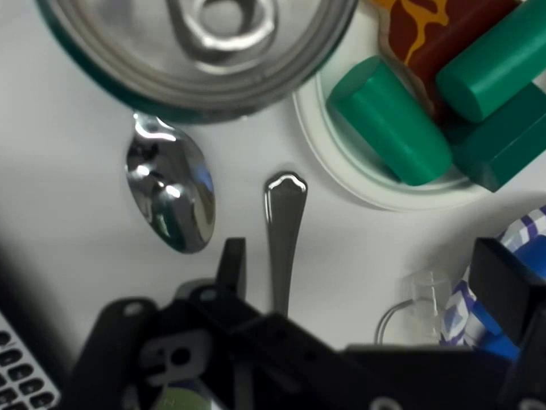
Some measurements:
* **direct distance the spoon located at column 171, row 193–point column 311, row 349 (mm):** 126
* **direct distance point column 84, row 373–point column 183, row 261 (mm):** 141
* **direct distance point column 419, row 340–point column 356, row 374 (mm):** 228
